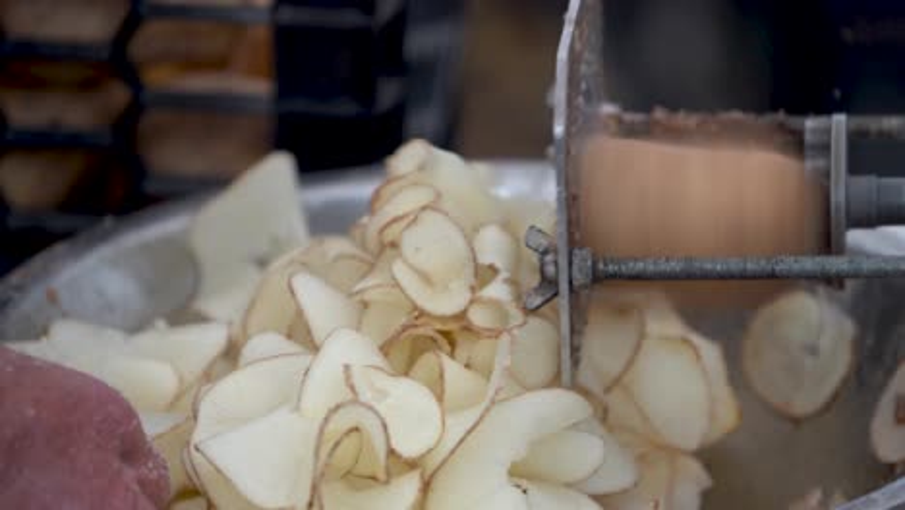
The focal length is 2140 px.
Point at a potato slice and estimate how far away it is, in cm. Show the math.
Pixel: (246, 234)
Opposite edges: (202, 311), (289, 153)
Size in pixels = √((289 − 202)² + (311 − 153)²) = 180 px
Real size ≈ 6.5 cm
Distance from the camera = focal length × real size / size in pixels = 2140 × 6.5 / 180 = 77.3 cm
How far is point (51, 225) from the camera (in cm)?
99.7
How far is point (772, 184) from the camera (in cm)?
65.2
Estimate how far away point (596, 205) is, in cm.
64.4
